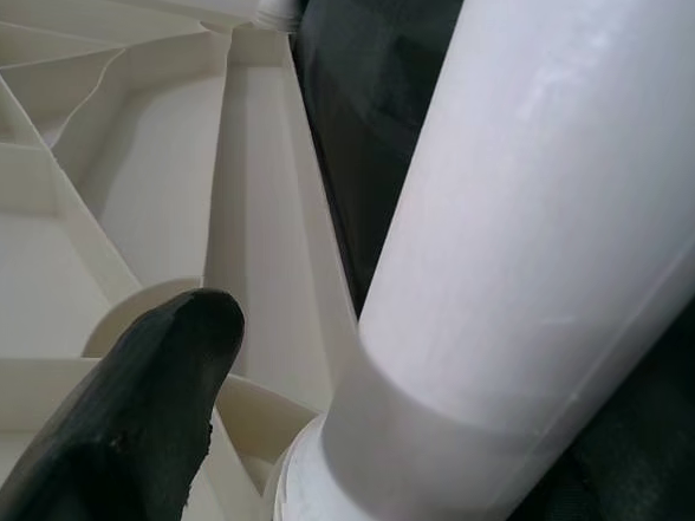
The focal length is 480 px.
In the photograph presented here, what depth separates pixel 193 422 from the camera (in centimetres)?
7.4

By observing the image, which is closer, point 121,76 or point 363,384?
point 363,384

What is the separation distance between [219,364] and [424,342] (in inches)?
1.60

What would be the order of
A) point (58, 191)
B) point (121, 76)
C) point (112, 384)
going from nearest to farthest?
point (112, 384) < point (58, 191) < point (121, 76)

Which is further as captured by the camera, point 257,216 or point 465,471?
point 257,216

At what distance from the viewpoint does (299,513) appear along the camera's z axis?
0.090m

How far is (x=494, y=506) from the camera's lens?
0.082 meters

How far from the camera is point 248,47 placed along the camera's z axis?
0.425 m

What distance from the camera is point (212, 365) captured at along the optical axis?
84 millimetres

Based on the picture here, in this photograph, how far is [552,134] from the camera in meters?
0.052

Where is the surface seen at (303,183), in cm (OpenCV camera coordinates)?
(-2.7, -4.6, 28.7)

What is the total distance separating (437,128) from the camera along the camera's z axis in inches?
2.48

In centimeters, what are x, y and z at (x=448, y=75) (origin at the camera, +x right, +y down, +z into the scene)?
(1.3, -2.4, 6.2)

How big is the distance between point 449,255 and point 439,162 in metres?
0.012

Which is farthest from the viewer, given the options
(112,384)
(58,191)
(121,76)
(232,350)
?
(121,76)

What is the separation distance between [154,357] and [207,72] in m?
0.370

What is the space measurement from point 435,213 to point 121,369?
0.156 ft

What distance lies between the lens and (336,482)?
0.086 m

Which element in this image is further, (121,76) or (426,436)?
(121,76)

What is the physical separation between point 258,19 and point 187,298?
416 mm

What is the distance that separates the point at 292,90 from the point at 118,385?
1.137 ft

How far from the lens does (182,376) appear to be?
7.2cm

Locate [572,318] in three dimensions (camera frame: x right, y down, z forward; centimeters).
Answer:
(2.8, 0.7, 6.1)
